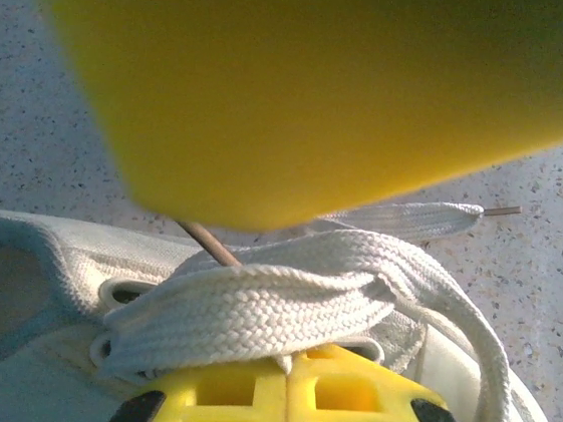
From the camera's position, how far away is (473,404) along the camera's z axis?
11.4cm

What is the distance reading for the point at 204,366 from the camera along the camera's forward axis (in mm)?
72

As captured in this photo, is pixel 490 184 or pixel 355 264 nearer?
pixel 355 264

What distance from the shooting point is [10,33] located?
0.882 ft

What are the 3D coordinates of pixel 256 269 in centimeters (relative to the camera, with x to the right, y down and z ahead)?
(-0.5, 1.1, 7.5)

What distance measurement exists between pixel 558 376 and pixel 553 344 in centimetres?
1.3

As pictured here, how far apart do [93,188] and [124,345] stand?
15.6 centimetres

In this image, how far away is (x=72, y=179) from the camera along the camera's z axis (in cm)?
21.6

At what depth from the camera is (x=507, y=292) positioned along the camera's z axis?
0.174 m

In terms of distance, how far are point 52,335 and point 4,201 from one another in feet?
0.501

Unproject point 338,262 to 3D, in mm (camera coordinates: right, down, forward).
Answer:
(13, 11, 86)

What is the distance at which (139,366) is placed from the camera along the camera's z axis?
76 millimetres

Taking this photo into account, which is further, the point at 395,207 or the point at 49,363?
the point at 395,207

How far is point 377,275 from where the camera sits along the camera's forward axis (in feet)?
0.287

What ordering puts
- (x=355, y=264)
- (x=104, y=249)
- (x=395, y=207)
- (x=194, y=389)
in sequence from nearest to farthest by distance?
(x=194, y=389) → (x=355, y=264) → (x=104, y=249) → (x=395, y=207)

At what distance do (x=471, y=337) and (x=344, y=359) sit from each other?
50 millimetres

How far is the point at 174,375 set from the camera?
6.9cm

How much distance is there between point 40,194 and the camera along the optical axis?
0.700 ft

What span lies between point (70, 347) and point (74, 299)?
0.015 m

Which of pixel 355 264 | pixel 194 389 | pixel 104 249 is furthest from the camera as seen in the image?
pixel 104 249

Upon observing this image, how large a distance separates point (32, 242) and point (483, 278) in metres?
0.178

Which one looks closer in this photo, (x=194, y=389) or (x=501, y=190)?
(x=194, y=389)

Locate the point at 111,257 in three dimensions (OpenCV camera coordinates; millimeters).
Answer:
(-47, 13, 107)
